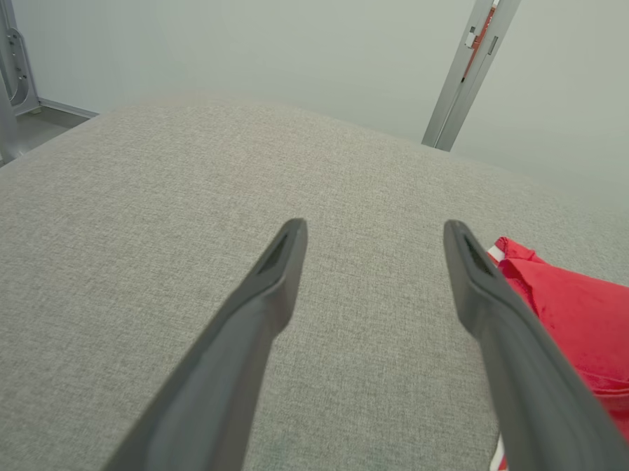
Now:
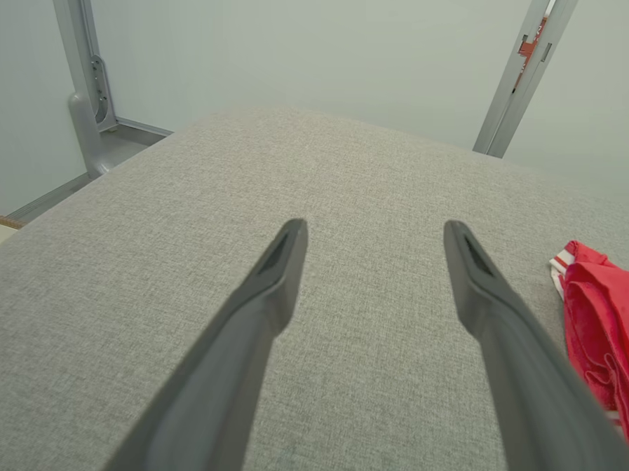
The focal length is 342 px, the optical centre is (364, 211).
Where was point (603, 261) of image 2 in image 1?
[531, 257]
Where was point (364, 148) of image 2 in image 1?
[302, 138]
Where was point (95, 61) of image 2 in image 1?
[12, 35]
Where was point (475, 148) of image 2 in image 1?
[425, 137]
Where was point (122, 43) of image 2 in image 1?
[43, 15]
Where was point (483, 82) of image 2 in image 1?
[432, 71]
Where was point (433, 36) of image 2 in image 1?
[381, 22]
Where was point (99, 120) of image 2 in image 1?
[18, 101]
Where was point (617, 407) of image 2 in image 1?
hidden
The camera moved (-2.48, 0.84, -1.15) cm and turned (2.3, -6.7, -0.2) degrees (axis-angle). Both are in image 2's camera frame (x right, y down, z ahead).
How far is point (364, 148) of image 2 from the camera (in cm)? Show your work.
Same point in image 1: (302, 138)
Lens distortion: small
Corrected for the turn = (302, 138) rotated by (-2.3, 6.7, 0.2) degrees = (343, 153)
Shift in x = 343 - 364 = -21 px
Pixels from centre = 343 - 364 = -21 px
Depth = (focal length * move right - pixels from centre * move ahead) / shift = (342 * (-2.48) - (-21) * (-1.15)) / (-21) = (-848.16 - 24.15) / (-21) = -872.31 / (-21) = 41.5 cm
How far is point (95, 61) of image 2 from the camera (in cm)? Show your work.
Same point in image 1: (12, 35)
Lens distortion: too large to triangulate
Depth by eye: about 86.2 cm
